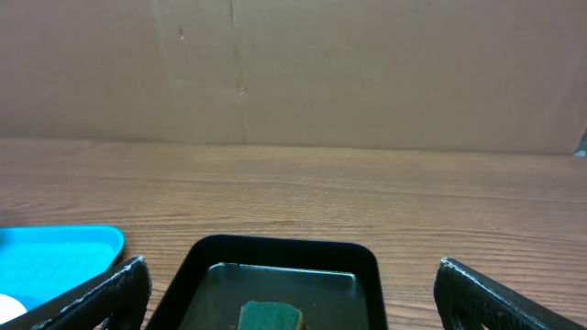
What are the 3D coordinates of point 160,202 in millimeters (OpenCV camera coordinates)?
(-200, 59, 458)

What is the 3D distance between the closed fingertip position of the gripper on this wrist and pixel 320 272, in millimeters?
244

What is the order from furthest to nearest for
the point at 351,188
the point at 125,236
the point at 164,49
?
the point at 164,49, the point at 351,188, the point at 125,236

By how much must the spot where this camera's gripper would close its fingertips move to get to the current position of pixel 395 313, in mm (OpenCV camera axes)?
(100, 107, 185)

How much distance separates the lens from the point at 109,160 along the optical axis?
59.5cm

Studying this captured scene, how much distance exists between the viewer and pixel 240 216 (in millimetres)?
422

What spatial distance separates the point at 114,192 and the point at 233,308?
32.2cm

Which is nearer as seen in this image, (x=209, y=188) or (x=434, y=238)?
(x=434, y=238)

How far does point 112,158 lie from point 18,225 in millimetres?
219

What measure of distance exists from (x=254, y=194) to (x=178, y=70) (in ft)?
1.032

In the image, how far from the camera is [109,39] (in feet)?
1.910

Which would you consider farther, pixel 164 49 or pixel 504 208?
pixel 164 49

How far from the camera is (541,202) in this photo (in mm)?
438

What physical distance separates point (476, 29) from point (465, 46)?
0.029m

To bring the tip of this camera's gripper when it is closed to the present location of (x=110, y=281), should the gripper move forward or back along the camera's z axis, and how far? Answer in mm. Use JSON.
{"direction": "back", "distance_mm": 19}

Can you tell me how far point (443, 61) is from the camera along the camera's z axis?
1.739 ft

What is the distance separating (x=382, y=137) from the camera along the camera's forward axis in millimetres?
611

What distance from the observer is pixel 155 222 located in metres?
0.413

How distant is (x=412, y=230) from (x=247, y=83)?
40.2 centimetres

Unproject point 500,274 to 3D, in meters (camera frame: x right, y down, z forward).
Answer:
(0.226, 0.119, 0.318)

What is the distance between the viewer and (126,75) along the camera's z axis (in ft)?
2.015

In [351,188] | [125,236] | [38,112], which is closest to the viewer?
[125,236]

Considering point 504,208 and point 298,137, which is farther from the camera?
point 298,137

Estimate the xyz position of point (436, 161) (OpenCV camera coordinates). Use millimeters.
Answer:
(275, -4, 562)

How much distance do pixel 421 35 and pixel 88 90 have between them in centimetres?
68.7

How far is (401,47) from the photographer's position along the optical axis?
0.527 metres

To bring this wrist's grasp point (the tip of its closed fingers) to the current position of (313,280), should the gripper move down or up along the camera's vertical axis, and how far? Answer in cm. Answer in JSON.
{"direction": "down", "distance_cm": 8.9}
